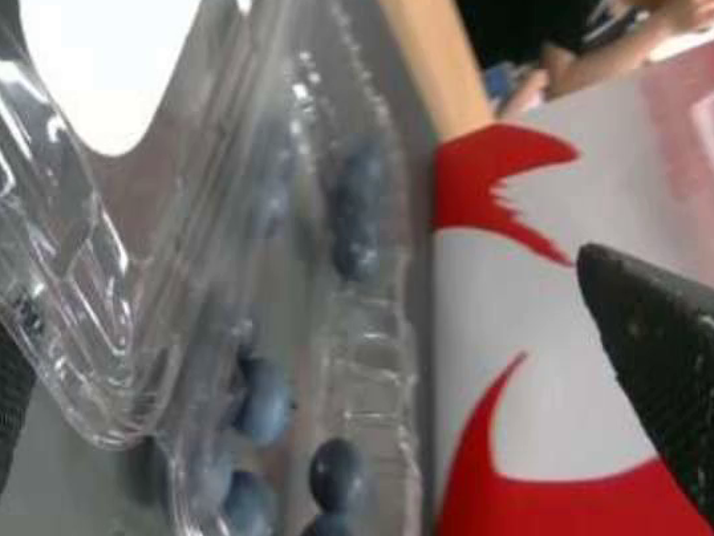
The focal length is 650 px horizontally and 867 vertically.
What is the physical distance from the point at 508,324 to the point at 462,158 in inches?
4.99

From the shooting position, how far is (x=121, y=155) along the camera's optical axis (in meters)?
0.171

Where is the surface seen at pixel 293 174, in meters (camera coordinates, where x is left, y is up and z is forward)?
(0.026, 0.028, 0.258)

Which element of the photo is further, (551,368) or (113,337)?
(551,368)

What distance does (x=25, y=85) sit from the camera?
5.66 inches

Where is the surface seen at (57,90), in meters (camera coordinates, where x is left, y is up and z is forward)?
(0.076, 0.034, 0.153)

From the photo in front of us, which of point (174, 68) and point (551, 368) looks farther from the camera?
point (551, 368)

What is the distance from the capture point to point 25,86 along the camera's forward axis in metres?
0.144

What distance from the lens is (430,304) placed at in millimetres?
412

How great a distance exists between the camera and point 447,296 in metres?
0.418

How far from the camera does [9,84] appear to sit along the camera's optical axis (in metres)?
0.139

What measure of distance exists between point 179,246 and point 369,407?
0.292 feet

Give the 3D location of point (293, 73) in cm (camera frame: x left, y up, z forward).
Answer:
(2.7, 6.2, 27.5)

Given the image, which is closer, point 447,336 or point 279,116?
point 279,116

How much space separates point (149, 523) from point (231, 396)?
0.042m

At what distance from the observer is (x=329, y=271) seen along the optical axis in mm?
269

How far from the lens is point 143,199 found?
177mm

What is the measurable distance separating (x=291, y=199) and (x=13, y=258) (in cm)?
13.2

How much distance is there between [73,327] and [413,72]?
1.234 ft

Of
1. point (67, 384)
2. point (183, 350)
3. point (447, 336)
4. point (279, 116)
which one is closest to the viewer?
point (67, 384)

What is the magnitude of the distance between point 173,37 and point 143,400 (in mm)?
92

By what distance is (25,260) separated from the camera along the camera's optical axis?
0.443 feet

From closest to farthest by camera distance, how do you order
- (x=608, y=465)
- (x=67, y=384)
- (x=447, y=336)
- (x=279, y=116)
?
(x=67, y=384)
(x=279, y=116)
(x=608, y=465)
(x=447, y=336)
